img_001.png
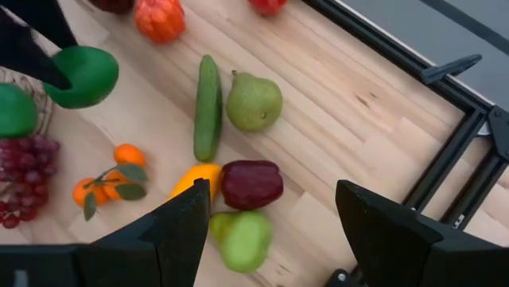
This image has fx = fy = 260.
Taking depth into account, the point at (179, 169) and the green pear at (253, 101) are 6.2 inches apart.
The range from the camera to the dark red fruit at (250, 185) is 12.9 inches.
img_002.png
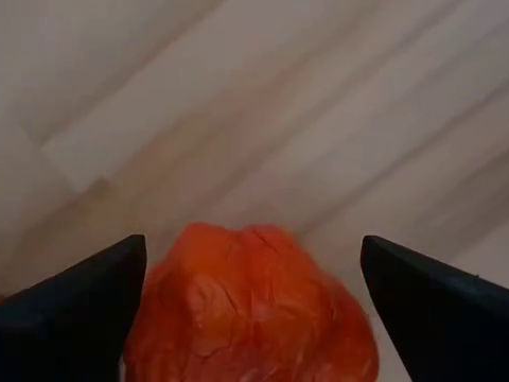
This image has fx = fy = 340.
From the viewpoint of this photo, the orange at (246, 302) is 3.5 inches away.
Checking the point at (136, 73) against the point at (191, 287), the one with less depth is the point at (191, 287).
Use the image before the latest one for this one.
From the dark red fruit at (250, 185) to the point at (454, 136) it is 12.2 inches.
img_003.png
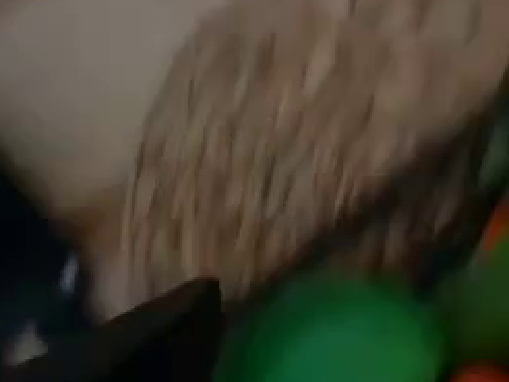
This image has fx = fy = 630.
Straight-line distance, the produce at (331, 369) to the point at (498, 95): 7.2 inches.
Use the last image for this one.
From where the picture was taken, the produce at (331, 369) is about 8.2 inches away.
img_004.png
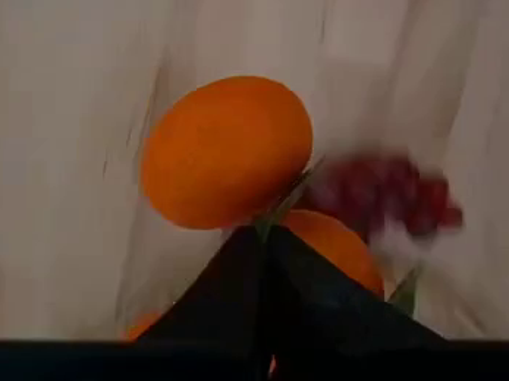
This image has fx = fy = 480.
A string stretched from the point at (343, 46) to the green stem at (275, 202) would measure 7.6 inches.
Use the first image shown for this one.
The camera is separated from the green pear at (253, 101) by 13.3 inches.
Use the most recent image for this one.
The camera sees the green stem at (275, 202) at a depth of 4.5 inches.
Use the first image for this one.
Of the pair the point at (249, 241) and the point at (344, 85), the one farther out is the point at (344, 85).
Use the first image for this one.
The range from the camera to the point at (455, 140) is 14.6 inches.
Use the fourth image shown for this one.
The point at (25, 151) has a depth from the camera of 10.0 inches.
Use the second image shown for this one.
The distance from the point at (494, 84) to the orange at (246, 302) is 5.4 inches.
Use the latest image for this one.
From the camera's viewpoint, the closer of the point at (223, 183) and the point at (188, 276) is the point at (223, 183).
